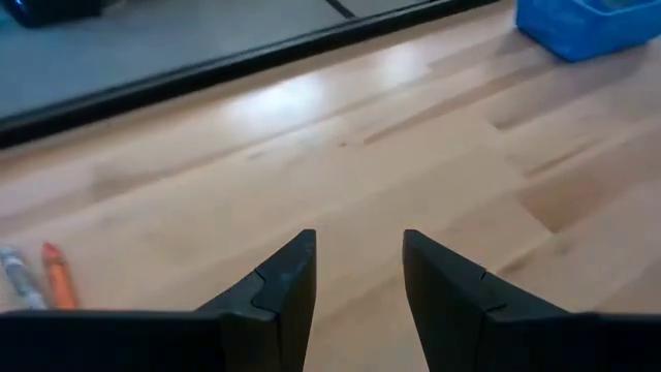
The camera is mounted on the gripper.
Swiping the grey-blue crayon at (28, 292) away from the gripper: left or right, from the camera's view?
Left.
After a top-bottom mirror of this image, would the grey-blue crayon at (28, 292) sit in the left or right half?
Left.
